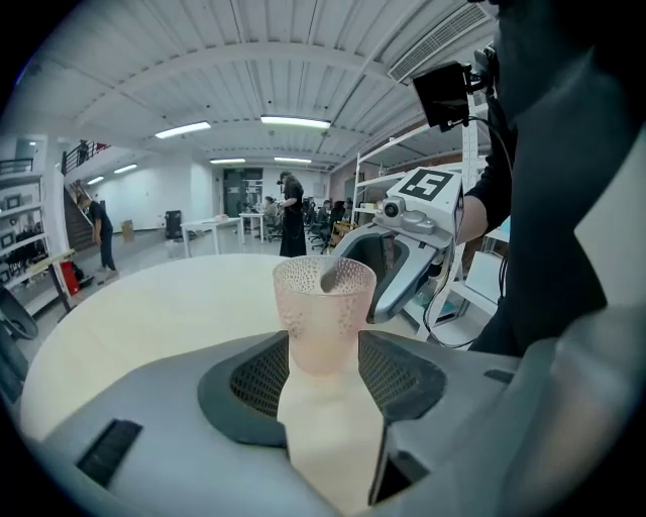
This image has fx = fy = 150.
Can you estimate how far the surface at (412, 249) is from the surface at (301, 397) (feet)? Number only.
0.8
More than 0.3ft between the camera and the surface at (301, 397)? (yes/no)
Yes.
What's the z-distance of the surface at (237, 144) from the camera (feet)? Number only.
13.2
Can you measure the surface at (254, 141) to the surface at (335, 378) (feet)? Number only.
19.5
Depth to the surface at (383, 173), please. Measure in feet. Number only.
6.8
